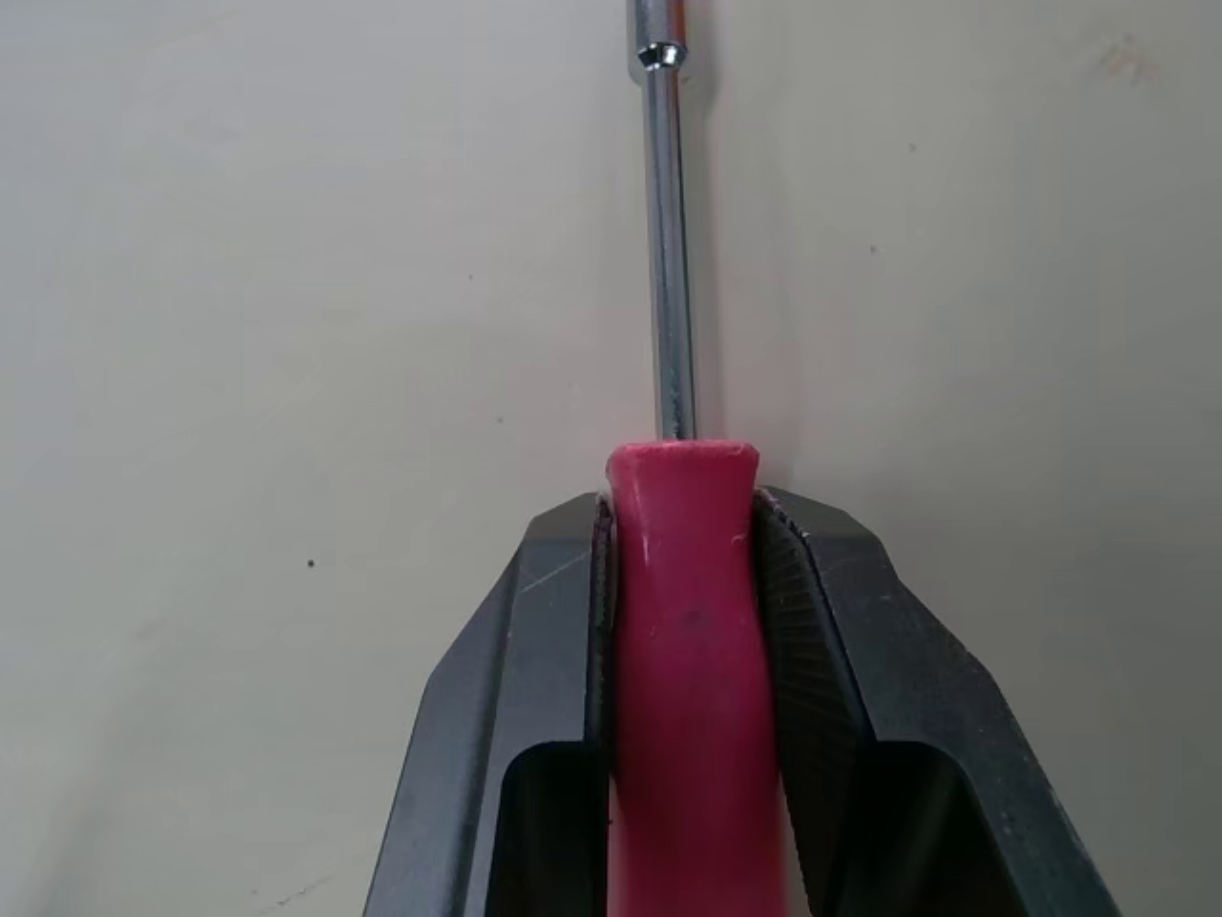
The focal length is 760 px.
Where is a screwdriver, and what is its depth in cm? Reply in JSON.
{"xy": [697, 826], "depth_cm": 7.8}
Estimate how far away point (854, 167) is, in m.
0.114
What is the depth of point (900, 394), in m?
0.107
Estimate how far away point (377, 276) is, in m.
0.115
